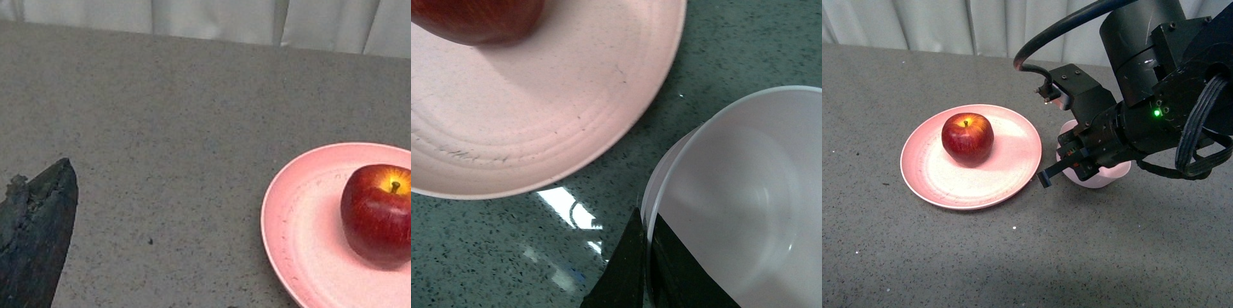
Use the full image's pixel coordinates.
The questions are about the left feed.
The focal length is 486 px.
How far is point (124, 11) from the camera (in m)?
0.741
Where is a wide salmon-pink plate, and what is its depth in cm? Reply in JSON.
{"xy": [302, 245], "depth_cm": 42.5}
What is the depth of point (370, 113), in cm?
61.2
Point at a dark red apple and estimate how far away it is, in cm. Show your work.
Location: (389, 213)
Endpoints: (389, 165), (389, 266)
Size in pixels = 266 - 165 = 101 px
True size ≈ 8.1 cm
Depth = focal length * true size / size in pixels = 486 * 8.1 / 101 = 39.0 cm
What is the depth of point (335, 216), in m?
0.456
